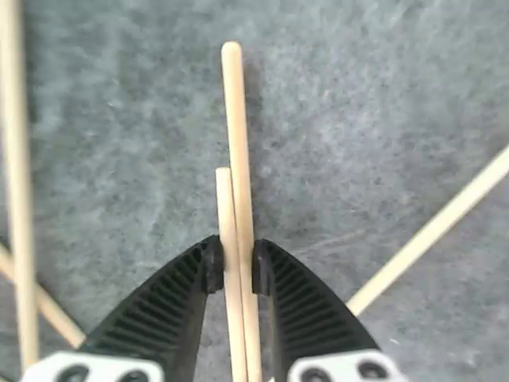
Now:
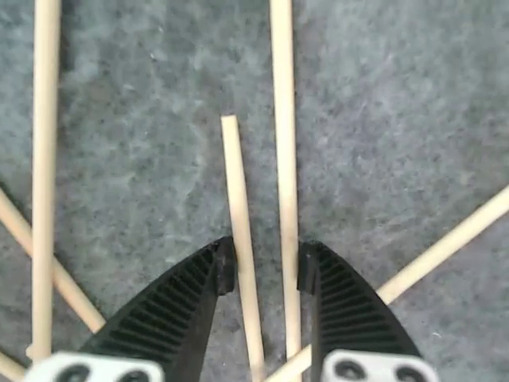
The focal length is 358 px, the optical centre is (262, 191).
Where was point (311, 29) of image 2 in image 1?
[252, 74]
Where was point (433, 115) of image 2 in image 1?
[370, 143]
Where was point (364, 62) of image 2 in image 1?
[302, 99]
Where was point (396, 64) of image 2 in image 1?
[332, 98]
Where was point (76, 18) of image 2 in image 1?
[39, 75]
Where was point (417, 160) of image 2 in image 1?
[360, 184]
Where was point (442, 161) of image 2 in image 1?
[384, 183]
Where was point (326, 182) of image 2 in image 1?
[278, 207]
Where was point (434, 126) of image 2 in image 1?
[372, 152]
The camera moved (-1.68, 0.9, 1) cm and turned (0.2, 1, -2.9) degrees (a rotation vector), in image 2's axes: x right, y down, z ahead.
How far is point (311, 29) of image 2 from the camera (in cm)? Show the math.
Same point in image 1: (252, 74)
Lens distortion: small
Without the rotation = (252, 74) rotated by (-0.2, -1, 2.9) degrees = (252, 75)
Shift in x = 252 - 311 = -59 px
Pixels from centre = 252 - 262 = -10 px
Depth = (focal length * move right - pixels from centre * move ahead) / shift = (358 * (-1.68) - (-10) * 1) / (-59) = (-601.44 - (-10)) / (-59) = -591.44 / (-59) = 10.0 cm
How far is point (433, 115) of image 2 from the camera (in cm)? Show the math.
Same point in image 1: (370, 143)
Lens distortion: small
Without the rotation = (370, 143) rotated by (-0.2, -1, 2.9) degrees = (365, 150)
Shift in x = 365 - 433 = -68 px
Pixels from centre = 365 - 262 = 103 px
Depth = (focal length * move right - pixels from centre * move ahead) / shift = (358 * (-1.68) - 103 * 1) / (-68) = (-601.44 - 103) / (-68) = -704.44 / (-68) = 10.4 cm
